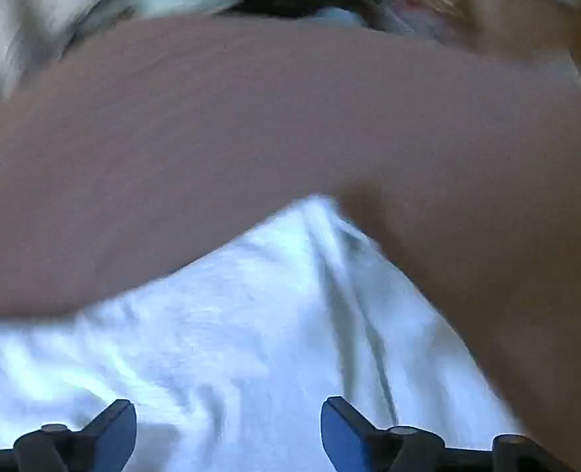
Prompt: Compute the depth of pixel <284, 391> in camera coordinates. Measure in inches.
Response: The camera is separated from pixel <284, 391> by 8.4 in.

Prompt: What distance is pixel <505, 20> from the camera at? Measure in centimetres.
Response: Pixel <505, 20> appears at a camera distance of 186.9 cm.

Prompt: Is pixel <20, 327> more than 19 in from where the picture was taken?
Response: No

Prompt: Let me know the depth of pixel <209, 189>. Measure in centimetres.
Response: The distance from the camera to pixel <209, 189> is 33.7 cm.

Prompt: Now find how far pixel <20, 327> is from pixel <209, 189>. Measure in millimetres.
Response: Measured in 3D, the distance from pixel <209, 189> to pixel <20, 327> is 159 mm.

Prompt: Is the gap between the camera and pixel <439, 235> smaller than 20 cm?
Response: No

